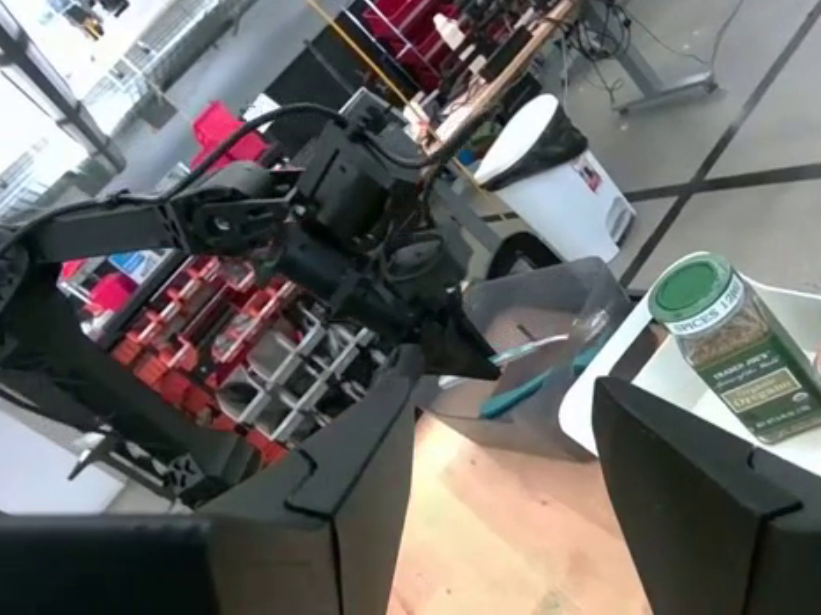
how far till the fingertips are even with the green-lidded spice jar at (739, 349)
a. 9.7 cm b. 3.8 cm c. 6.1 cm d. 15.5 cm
d

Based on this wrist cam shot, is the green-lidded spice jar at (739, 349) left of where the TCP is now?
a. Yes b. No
b

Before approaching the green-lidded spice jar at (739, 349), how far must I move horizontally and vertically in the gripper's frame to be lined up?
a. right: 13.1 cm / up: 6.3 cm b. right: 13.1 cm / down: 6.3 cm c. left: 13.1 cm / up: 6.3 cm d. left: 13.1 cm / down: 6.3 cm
b

